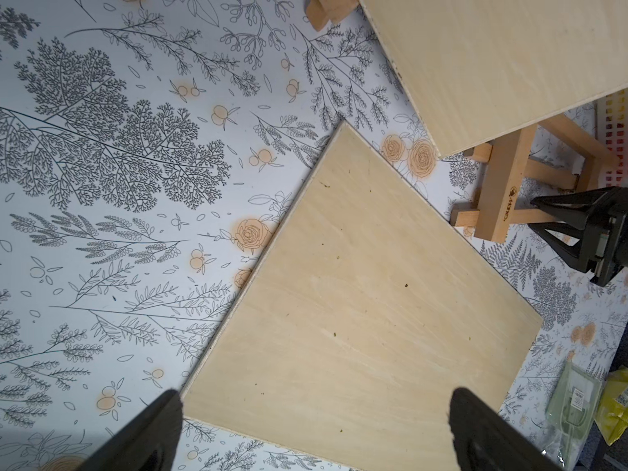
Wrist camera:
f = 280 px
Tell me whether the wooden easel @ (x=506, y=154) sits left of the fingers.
no

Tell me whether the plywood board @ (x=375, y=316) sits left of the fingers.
no

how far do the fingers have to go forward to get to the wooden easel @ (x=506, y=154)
approximately 0.258 meters

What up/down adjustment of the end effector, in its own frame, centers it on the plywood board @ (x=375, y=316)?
down: 0.123 meters

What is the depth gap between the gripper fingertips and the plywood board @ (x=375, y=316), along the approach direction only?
approximately 0.184 meters

